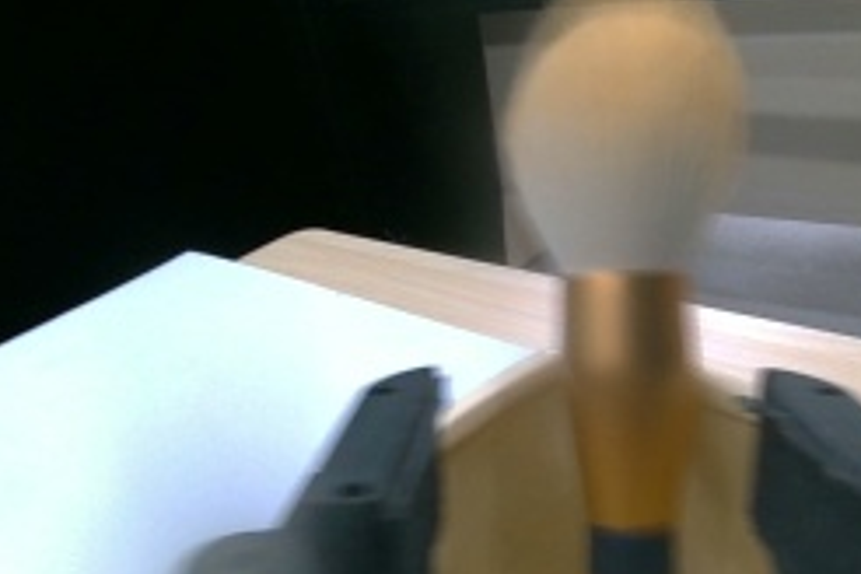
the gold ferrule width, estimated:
21 millimetres
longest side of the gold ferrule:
43 millimetres
